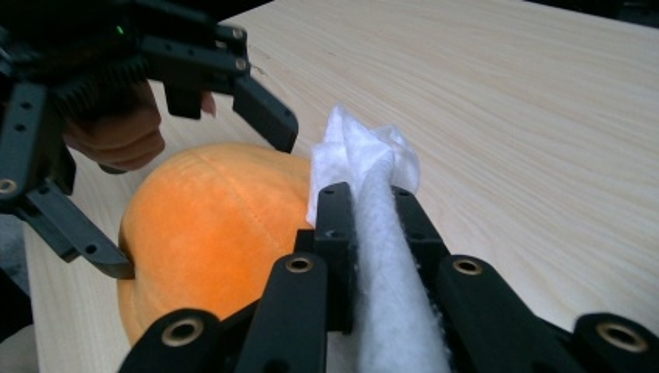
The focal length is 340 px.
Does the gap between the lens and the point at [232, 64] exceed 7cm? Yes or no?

yes

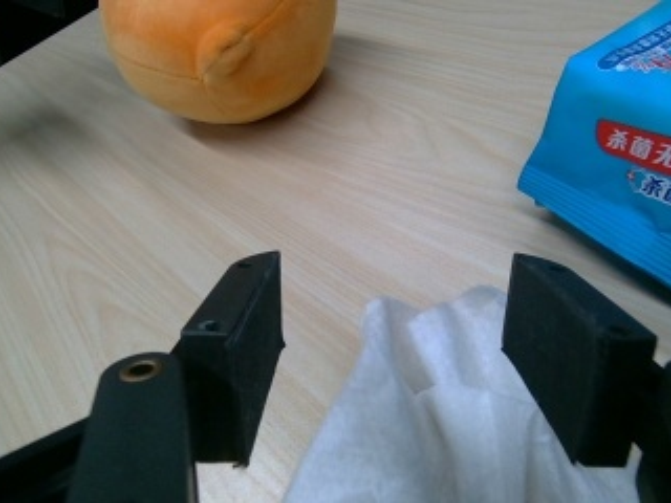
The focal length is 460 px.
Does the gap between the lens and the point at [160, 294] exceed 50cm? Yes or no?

no

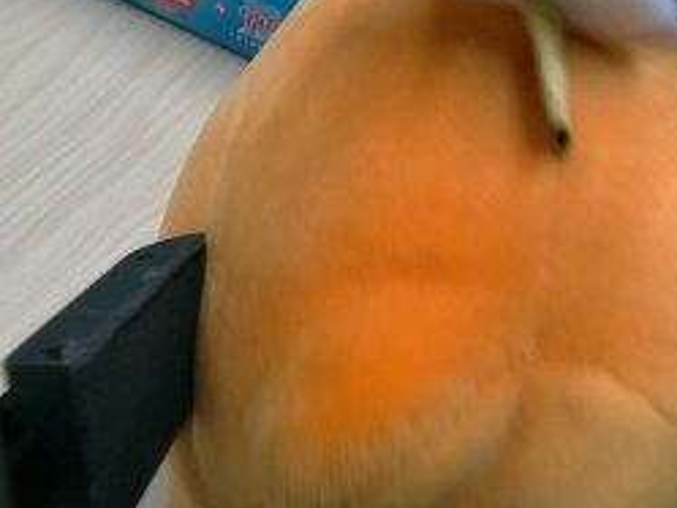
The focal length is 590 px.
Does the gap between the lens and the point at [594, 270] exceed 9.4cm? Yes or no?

no

